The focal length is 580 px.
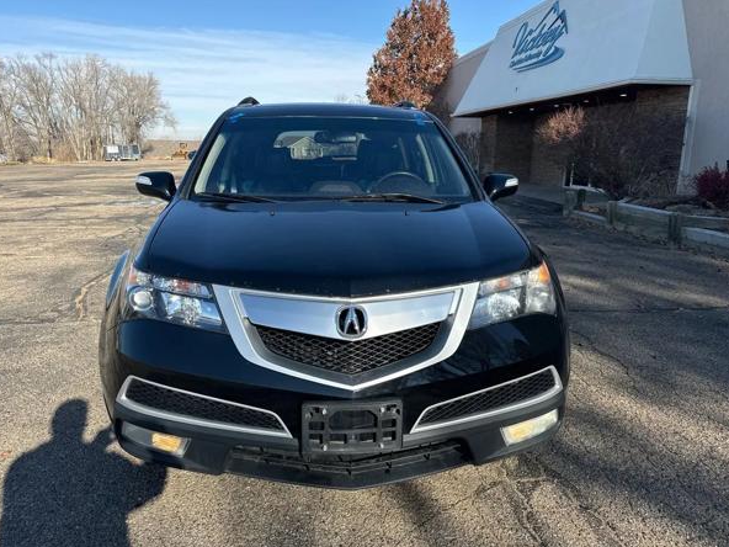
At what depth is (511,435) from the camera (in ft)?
7.55

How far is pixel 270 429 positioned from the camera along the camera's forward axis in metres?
2.10

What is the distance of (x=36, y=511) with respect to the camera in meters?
2.50

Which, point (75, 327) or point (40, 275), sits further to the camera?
point (40, 275)

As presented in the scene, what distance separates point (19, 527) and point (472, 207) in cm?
253

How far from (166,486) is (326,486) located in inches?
38.1

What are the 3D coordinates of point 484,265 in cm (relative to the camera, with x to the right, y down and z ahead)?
(48, -3, 234)

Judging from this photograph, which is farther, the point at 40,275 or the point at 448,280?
the point at 40,275

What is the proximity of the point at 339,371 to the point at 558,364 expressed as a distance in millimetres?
926

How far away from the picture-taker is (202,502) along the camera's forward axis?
8.43 ft

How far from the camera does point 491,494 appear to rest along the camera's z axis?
2636 millimetres

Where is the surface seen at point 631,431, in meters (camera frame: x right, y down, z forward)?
(1.46, 0.86, 3.19)

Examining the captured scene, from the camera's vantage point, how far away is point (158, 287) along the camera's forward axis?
7.49 feet

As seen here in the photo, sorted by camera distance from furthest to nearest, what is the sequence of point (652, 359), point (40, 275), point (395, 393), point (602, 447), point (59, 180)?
point (59, 180)
point (40, 275)
point (652, 359)
point (602, 447)
point (395, 393)

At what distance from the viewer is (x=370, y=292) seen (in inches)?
83.4

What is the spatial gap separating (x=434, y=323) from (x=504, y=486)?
1031 millimetres

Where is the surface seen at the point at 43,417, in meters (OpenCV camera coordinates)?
(-1.86, 0.83, 3.37)

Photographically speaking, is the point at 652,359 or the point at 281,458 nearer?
the point at 281,458

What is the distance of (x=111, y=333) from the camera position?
92.2 inches

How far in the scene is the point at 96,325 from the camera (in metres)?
5.02

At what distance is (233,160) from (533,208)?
11881 mm

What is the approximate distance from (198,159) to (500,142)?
20.7 m

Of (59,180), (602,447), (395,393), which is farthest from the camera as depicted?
(59,180)
